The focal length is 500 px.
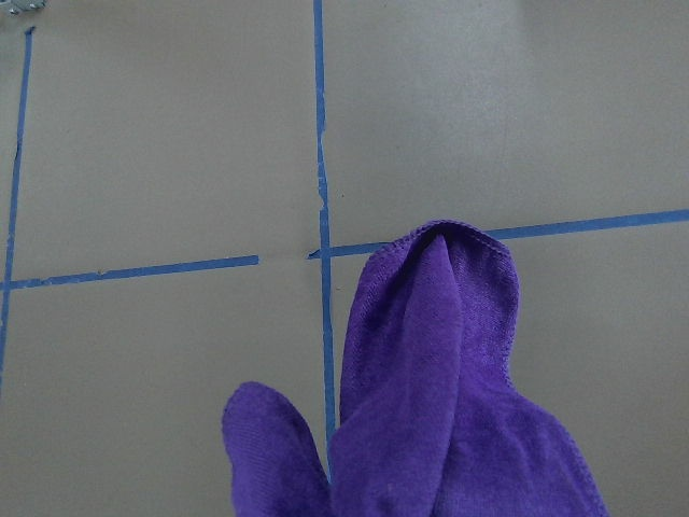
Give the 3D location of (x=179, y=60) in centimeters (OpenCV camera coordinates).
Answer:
(-19.8, -23.3, 59.2)

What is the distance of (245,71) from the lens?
1.855 feet

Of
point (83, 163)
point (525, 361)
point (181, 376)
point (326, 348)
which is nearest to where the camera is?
point (525, 361)

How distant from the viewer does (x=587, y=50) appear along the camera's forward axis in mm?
476

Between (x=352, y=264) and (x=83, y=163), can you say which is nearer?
(x=352, y=264)

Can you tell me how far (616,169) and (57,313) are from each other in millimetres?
602

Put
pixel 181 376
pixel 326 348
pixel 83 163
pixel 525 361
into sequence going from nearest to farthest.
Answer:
pixel 525 361 → pixel 326 348 → pixel 181 376 → pixel 83 163

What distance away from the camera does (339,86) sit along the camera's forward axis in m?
0.534

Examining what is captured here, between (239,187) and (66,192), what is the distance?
0.228 metres

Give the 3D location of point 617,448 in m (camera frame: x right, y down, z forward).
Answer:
(0.223, 0.157, 0.407)

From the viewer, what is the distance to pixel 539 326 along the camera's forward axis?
1.442 ft

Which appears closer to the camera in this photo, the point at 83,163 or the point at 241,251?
the point at 241,251

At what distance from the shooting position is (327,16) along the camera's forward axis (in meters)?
0.554

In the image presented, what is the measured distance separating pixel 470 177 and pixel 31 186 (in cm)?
52.4

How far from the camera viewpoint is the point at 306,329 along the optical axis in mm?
491

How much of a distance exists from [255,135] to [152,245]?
0.167 meters

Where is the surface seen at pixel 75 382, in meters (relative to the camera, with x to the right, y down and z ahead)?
(-0.295, 0.138, 0.543)

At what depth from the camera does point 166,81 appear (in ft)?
1.939

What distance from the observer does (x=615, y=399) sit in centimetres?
41.4

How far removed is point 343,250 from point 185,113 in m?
0.255

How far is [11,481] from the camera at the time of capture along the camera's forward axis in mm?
540

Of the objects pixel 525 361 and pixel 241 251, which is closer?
pixel 525 361

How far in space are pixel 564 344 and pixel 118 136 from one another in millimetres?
535
